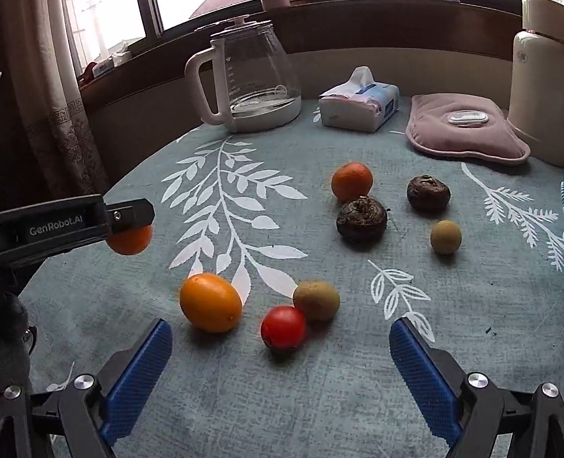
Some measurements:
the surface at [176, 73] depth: 67 centimeters
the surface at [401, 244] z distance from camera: 22 centimeters
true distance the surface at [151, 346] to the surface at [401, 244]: 19 centimeters
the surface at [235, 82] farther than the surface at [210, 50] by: 7 centimeters
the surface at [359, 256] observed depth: 22 centimeters
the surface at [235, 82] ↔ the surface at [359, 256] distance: 40 centimeters
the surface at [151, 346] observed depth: 9 centimeters
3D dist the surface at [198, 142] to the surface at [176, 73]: 37 centimeters
